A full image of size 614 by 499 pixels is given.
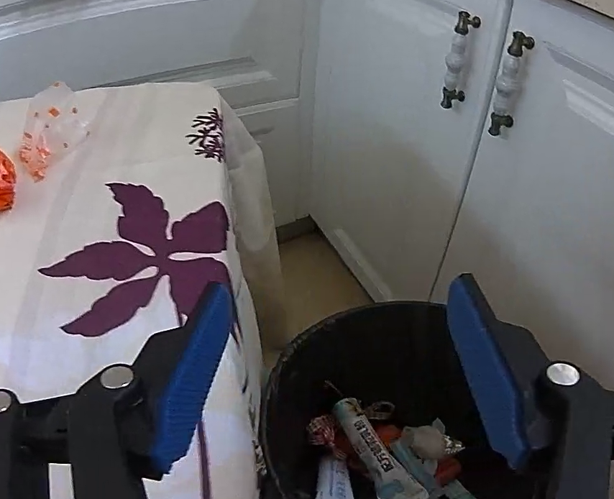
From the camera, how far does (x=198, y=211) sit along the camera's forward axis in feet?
0.825

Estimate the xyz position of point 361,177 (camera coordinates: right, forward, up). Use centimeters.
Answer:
(9.4, 75.7, 12.5)

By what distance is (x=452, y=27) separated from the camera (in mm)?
443

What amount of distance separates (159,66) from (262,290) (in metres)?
0.387

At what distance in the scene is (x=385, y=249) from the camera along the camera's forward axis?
0.767 meters

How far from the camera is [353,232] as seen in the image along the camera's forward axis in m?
0.857

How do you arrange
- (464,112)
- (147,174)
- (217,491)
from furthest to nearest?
(464,112)
(147,174)
(217,491)

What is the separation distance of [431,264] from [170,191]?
1.581ft

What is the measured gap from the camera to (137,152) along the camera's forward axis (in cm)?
29.4

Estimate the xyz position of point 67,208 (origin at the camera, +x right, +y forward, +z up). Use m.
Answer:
(-0.150, 0.246, 0.020)

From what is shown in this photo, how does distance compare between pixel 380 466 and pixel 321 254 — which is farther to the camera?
pixel 321 254

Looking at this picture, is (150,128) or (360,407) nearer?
(150,128)

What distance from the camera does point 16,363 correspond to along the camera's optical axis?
0.168m

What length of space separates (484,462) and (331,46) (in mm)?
667

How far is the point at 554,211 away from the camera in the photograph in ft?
1.350

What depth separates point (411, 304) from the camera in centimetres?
42.6

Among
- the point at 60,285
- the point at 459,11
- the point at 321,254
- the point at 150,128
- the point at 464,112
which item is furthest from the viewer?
the point at 321,254

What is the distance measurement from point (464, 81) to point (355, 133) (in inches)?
11.17

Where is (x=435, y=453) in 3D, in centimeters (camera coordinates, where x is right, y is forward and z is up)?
(12.9, 41.7, -21.9)

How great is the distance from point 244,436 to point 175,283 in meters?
0.084

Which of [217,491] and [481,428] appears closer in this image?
[217,491]

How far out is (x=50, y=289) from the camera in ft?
0.659

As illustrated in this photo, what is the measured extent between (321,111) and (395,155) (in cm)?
22.9
